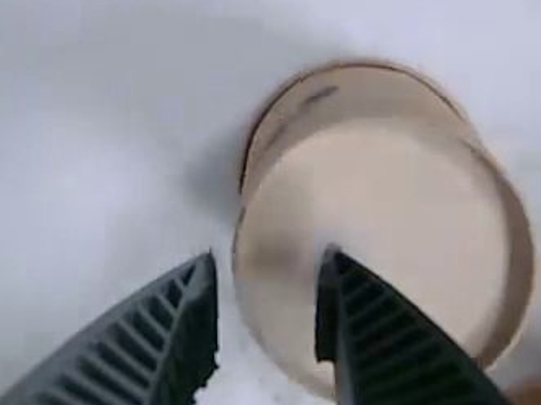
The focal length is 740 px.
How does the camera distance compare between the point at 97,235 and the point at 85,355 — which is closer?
the point at 85,355

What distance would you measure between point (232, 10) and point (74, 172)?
0.06 meters

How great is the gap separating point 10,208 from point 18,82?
3.7cm

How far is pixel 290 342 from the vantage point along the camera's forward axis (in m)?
0.17

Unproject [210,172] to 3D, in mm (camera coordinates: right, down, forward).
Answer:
(-17, -9, 210)

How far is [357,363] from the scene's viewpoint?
0.11 metres

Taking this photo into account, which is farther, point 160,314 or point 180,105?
point 180,105

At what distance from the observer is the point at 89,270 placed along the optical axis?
217 mm

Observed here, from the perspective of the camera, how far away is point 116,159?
0.21 meters

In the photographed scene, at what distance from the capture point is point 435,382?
0.10 metres

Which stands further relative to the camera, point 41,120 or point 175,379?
point 41,120

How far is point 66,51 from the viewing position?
0.20 meters

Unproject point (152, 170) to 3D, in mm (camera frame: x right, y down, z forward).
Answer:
(-33, -9, 209)

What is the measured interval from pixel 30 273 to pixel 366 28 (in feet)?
0.39

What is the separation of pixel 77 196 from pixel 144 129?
2.8 centimetres

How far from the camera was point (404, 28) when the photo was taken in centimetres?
20.4

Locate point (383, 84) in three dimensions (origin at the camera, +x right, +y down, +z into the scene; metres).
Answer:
(0.029, -0.030, 0.188)

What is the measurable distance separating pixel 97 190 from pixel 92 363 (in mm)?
113

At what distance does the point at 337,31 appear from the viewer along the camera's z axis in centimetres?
20.3

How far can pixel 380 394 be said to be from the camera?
0.338 feet

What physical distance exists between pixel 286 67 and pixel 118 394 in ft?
0.40
